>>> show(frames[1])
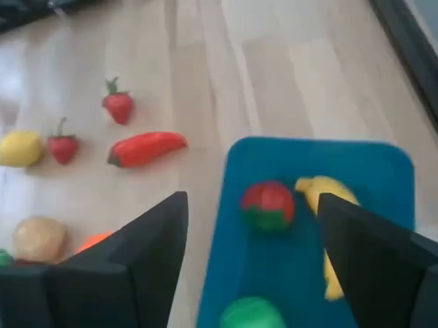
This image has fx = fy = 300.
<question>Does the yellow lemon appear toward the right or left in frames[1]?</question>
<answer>left</answer>
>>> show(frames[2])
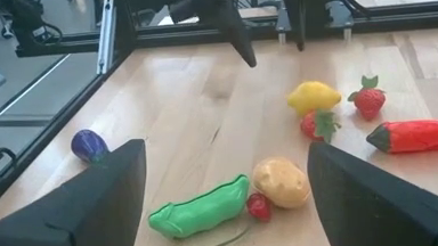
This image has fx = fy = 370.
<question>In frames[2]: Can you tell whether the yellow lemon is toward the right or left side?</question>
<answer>right</answer>
